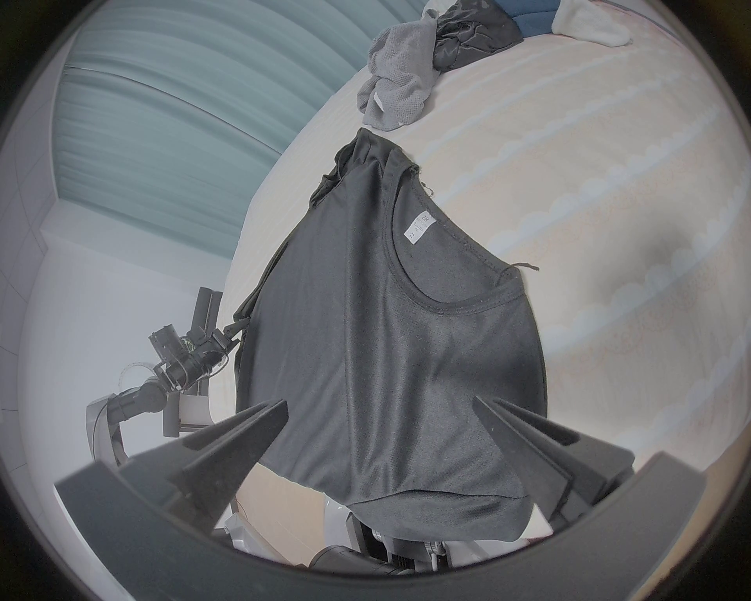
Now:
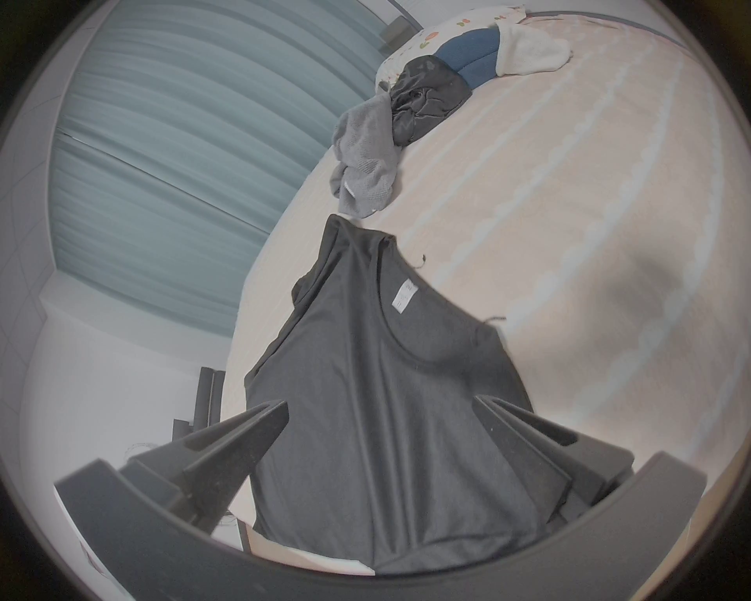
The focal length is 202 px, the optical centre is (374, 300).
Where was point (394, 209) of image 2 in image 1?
[422, 124]
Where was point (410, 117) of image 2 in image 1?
[454, 45]
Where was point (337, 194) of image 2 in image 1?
[363, 108]
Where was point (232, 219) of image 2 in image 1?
[245, 136]
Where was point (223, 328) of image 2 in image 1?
[225, 249]
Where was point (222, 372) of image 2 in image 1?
[219, 293]
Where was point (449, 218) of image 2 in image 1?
[478, 136]
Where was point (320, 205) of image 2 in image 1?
[343, 121]
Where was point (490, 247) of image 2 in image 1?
[514, 164]
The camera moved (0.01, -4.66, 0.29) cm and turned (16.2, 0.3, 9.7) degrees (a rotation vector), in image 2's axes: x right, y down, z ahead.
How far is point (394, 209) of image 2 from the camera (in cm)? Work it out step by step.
In image 1: (422, 124)
Lens distortion: too large to triangulate
Depth by eye ≈ 27.4 cm
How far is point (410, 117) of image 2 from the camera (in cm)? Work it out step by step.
In image 1: (454, 45)
Lens distortion: too large to triangulate
Depth by eye ≈ 27.4 cm
